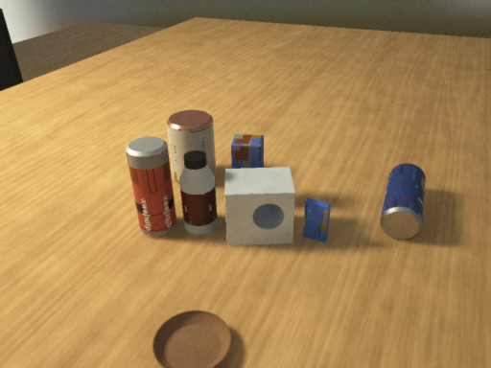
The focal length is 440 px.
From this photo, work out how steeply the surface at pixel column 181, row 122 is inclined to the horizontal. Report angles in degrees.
~2°

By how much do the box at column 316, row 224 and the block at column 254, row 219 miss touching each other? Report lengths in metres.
~0.016 metres

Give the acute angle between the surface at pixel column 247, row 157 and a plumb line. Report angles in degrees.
~0°

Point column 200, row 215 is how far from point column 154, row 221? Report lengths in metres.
~0.063 metres

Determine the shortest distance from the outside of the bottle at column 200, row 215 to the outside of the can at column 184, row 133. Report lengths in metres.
~0.076 metres

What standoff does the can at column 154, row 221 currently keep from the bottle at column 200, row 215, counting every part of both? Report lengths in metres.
~0.010 metres

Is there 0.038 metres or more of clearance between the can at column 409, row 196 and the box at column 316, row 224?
yes

